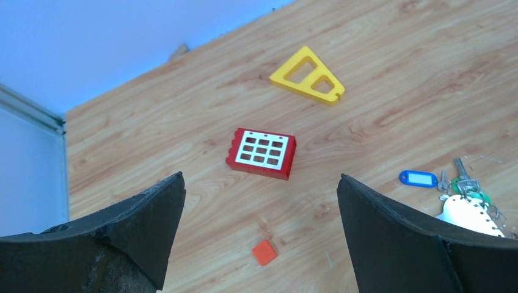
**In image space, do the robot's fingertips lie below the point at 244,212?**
No

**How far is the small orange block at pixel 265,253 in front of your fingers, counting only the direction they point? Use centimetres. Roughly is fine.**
Approximately 3 cm

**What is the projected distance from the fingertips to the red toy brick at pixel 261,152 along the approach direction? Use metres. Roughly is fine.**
Approximately 0.17 m

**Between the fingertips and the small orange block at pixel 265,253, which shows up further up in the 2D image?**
The fingertips

